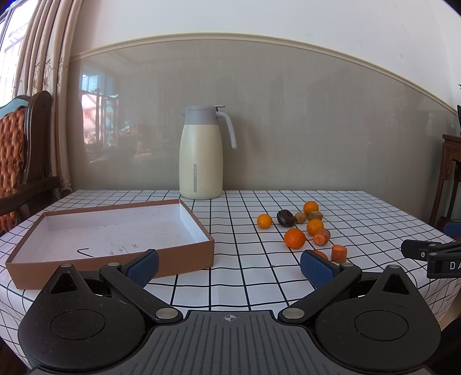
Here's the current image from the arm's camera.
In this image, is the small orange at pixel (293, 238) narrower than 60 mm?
yes
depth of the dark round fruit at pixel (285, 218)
about 454 mm
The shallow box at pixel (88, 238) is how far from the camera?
about 356 mm
